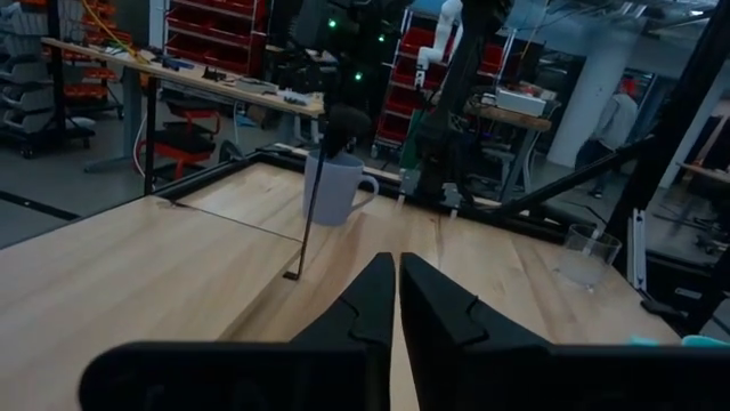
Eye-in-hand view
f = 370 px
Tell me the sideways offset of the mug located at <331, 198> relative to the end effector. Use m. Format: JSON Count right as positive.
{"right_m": -0.065}
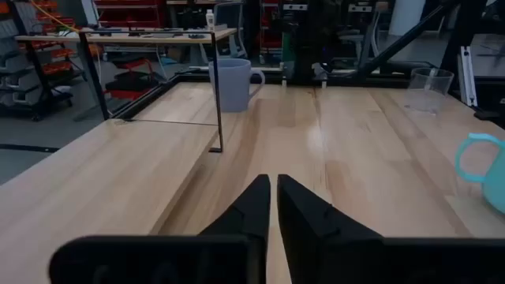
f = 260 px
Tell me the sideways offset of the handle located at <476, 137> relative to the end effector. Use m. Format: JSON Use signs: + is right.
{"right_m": 0.244}
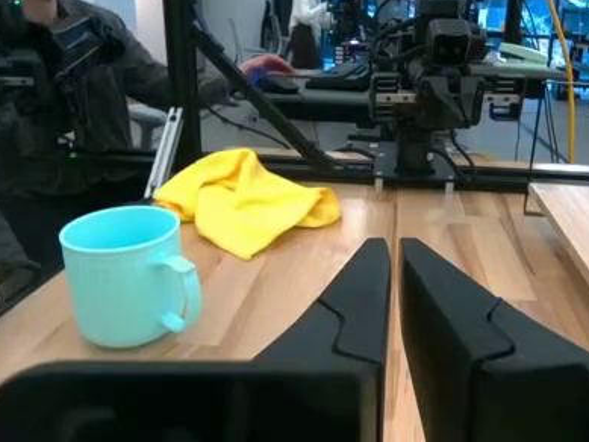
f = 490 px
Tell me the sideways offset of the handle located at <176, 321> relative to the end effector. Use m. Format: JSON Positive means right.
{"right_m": -0.144}
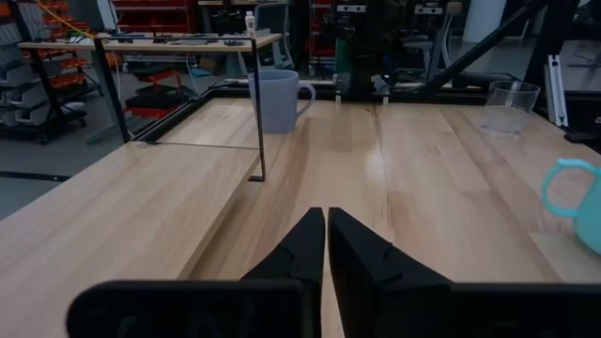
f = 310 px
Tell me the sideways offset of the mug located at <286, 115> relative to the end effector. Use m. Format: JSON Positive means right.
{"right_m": -0.040}
